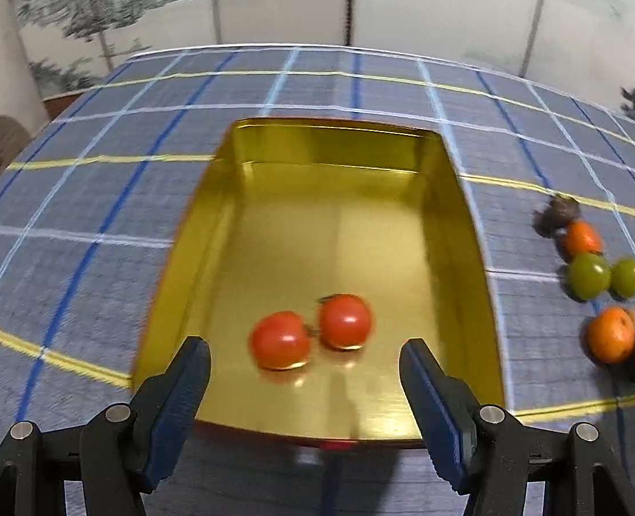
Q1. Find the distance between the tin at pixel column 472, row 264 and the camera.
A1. ~200 mm.

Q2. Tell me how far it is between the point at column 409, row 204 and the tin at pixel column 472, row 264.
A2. ~96 mm.

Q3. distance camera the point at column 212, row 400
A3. ~181 mm.

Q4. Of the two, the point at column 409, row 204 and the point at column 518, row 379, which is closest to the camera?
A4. The point at column 518, row 379.

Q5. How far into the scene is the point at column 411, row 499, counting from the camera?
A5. ~150 mm.

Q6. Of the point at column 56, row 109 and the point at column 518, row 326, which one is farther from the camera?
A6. The point at column 56, row 109.

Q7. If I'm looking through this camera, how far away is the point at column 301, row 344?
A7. ~181 mm.

